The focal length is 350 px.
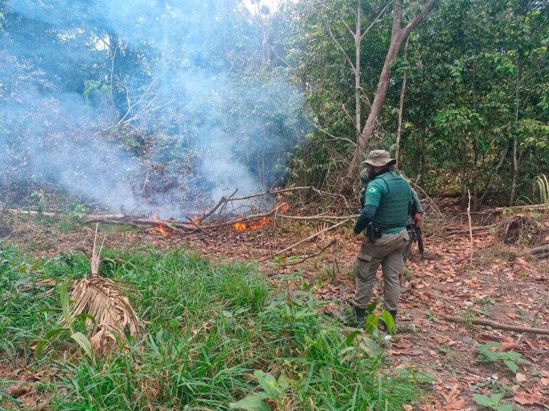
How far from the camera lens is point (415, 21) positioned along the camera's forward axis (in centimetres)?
841

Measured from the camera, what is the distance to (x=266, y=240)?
745cm

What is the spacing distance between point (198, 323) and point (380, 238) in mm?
2033

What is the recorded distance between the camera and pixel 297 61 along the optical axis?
11.0 metres

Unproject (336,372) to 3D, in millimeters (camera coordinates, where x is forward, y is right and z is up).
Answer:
(2488, 442, -1196)

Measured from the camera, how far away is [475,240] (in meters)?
6.90

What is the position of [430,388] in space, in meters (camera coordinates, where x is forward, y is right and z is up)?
(2.77, 1.24, -1.46)

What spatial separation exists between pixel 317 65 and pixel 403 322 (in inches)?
338

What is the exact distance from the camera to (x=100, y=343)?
282 centimetres

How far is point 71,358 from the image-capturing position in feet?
9.39

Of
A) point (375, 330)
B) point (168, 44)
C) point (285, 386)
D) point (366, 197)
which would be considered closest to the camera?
point (285, 386)

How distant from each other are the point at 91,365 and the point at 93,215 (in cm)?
695

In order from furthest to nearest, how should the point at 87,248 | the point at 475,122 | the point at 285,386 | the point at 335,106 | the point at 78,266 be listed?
the point at 335,106
the point at 475,122
the point at 87,248
the point at 78,266
the point at 285,386

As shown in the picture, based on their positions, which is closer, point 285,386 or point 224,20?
point 285,386

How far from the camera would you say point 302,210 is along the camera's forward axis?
332 inches

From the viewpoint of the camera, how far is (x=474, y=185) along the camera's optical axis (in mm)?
9305

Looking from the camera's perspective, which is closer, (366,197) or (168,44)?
(366,197)

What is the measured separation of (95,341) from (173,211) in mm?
7742

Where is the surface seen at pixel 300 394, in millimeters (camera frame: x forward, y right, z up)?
(2225, 166, -1210)

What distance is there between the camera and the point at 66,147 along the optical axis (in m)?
10.7

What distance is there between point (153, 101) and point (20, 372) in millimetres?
12616

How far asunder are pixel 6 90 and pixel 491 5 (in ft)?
43.8

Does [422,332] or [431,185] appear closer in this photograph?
[422,332]
